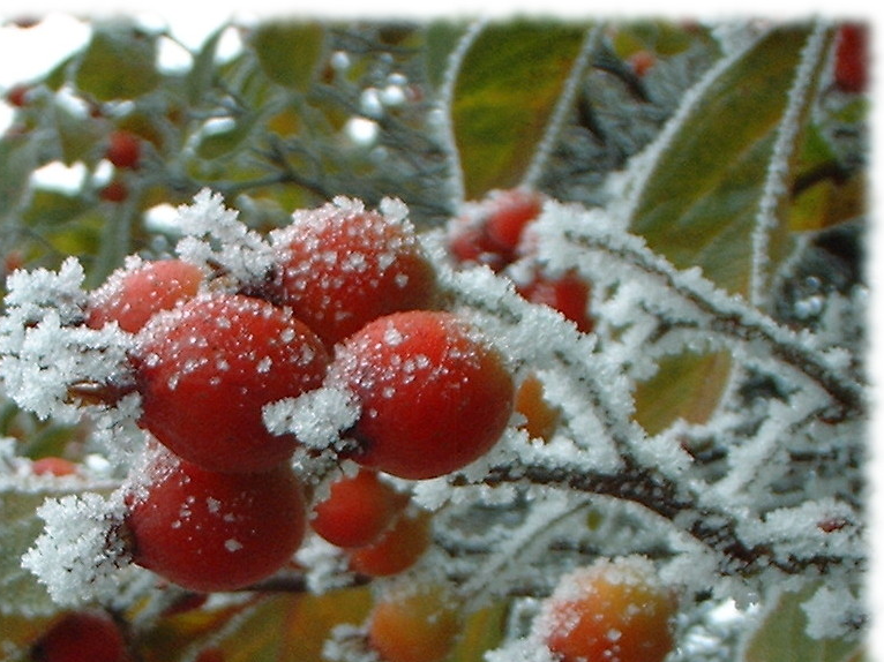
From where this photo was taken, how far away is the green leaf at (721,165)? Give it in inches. roughly 5.2 inches
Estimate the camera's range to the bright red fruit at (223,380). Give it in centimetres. roughly 7.4 centimetres
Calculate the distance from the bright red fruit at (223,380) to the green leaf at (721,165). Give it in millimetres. roughly 71 millimetres
